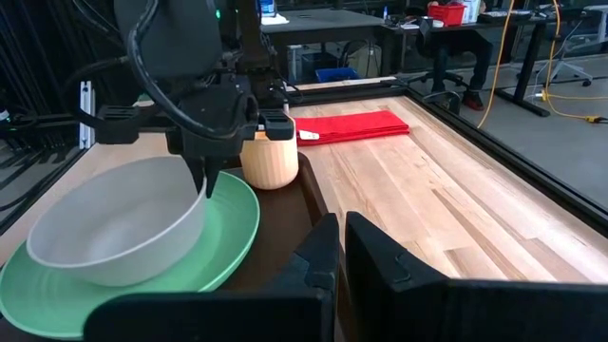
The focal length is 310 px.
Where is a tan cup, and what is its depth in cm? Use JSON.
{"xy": [269, 157], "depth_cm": 41.5}
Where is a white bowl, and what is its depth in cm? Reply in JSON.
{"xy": [121, 228], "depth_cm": 37.0}
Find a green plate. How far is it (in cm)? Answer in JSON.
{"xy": [49, 300], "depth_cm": 28.5}
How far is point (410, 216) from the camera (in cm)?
39.5
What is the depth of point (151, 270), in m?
0.281
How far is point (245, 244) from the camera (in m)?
0.312
